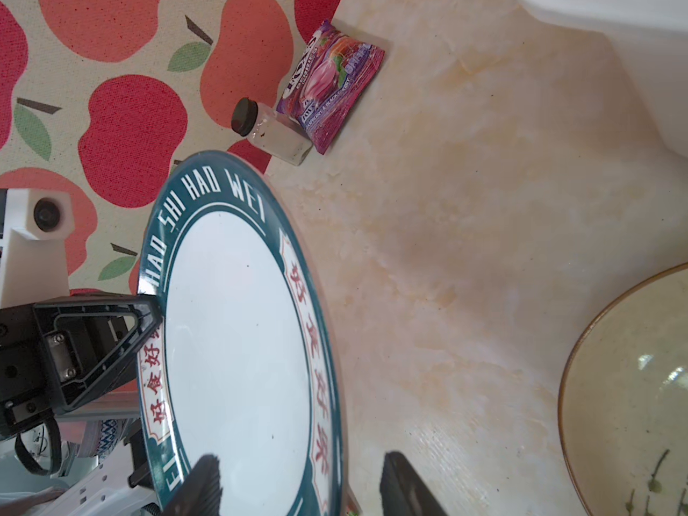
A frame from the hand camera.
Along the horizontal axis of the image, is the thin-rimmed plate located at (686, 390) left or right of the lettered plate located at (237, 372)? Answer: right
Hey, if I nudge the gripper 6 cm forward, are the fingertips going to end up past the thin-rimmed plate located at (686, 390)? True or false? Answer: False.
